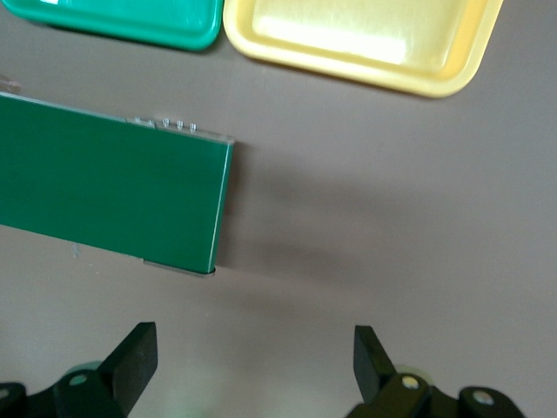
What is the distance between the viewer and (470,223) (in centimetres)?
40.3

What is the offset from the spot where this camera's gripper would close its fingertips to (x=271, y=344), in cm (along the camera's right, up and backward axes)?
(-0.2, -13.2, -31.8)

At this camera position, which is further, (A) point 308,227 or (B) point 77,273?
(B) point 77,273

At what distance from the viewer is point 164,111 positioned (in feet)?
1.333

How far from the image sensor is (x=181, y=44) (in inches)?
14.23

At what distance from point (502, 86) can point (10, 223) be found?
1.893 ft

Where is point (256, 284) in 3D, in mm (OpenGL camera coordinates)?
(-33, -100, -457)

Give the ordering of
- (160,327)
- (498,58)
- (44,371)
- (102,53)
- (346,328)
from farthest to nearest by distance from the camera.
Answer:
(44,371) > (160,327) > (346,328) > (102,53) > (498,58)

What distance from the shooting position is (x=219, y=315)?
1.570 ft

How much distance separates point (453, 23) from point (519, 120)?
12.7cm

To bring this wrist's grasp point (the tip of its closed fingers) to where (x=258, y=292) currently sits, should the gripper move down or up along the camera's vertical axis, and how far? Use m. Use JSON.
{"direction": "down", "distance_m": 0.052}

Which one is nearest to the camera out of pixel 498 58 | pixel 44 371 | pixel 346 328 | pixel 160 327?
pixel 498 58

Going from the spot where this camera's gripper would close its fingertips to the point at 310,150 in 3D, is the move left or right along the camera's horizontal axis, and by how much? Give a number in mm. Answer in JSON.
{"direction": "right", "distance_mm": 46}

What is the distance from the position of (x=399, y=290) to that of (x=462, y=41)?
11.65 inches

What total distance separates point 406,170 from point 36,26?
0.468 meters

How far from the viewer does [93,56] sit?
39.7 centimetres

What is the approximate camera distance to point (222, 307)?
1.555 feet

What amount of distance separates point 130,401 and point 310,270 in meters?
0.333

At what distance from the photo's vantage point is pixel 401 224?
16.25 inches

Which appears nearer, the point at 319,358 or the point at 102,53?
the point at 102,53

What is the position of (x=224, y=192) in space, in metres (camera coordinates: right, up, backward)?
(-0.061, 0.019, -0.361)

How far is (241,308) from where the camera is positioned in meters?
0.471

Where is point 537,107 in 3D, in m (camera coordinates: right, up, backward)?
(0.278, 0.111, -0.361)

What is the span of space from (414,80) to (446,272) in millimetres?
237

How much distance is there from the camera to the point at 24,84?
1.366ft

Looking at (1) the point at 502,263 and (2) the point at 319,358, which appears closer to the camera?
(1) the point at 502,263

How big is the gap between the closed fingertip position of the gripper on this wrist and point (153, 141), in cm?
25.5
